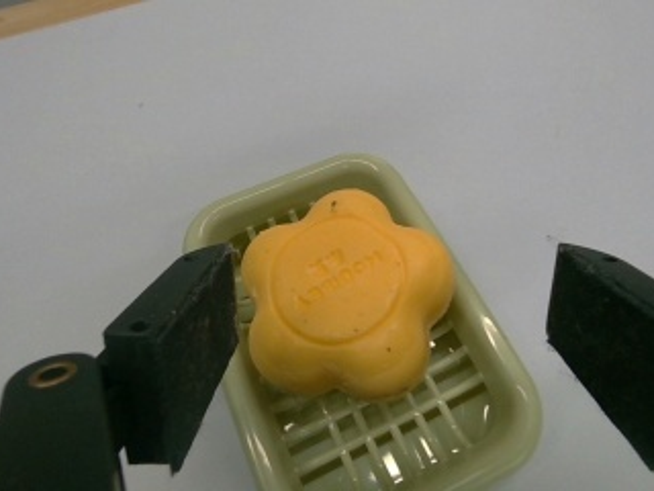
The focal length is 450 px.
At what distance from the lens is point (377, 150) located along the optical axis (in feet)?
0.703

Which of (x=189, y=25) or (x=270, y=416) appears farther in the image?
(x=189, y=25)

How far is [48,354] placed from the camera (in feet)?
0.576

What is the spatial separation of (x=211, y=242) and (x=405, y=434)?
0.307 feet

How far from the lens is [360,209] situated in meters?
0.132

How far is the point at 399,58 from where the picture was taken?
244 millimetres

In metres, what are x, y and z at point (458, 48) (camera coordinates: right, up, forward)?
(0.074, 0.111, 0.246)

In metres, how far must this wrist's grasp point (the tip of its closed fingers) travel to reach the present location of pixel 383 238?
0.015

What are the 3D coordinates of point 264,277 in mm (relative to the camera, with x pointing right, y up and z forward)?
(-17, -9, 126)

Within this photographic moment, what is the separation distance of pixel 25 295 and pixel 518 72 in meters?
0.259

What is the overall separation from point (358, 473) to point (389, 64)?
0.662ft

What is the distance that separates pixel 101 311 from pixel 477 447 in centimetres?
15.0

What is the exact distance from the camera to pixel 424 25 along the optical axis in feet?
0.842

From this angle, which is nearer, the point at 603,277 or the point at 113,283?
the point at 603,277

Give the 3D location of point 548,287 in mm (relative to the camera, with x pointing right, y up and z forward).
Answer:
(90, -17, 176)

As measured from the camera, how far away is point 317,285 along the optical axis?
4.76 inches

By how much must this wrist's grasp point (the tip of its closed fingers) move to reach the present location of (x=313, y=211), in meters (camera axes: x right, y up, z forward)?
(-0.018, 0.018, 0.023)

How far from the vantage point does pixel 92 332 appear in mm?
179

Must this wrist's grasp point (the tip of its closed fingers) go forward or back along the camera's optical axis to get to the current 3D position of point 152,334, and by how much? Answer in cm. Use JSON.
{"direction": "back", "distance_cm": 4.7}

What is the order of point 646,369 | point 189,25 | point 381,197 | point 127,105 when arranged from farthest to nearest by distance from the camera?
point 189,25, point 127,105, point 381,197, point 646,369

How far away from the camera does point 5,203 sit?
21.2cm

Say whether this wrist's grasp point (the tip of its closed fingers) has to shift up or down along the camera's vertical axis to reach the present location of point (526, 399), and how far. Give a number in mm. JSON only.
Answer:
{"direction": "down", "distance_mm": 37}

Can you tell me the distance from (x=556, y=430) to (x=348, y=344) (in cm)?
9.2

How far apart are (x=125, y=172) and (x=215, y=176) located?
0.044 meters

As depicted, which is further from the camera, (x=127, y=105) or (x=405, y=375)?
(x=127, y=105)

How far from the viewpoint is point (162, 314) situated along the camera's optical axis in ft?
0.233

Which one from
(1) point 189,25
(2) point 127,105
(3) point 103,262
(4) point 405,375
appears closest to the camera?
(4) point 405,375
